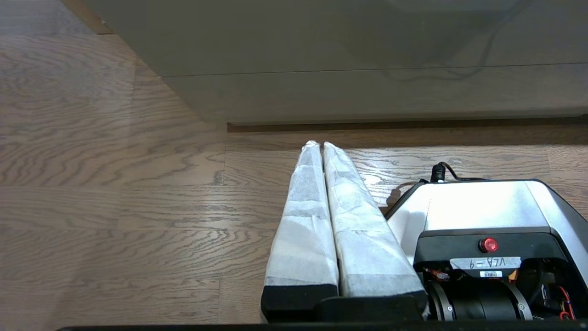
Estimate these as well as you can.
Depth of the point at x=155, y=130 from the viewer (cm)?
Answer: Depth: 90.5 cm.
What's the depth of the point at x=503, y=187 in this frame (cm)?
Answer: That's 58.9 cm.
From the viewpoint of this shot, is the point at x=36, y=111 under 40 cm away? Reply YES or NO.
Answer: NO
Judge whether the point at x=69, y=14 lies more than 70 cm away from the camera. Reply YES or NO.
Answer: YES
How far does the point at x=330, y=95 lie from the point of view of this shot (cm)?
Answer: Estimated at 65.2 cm.
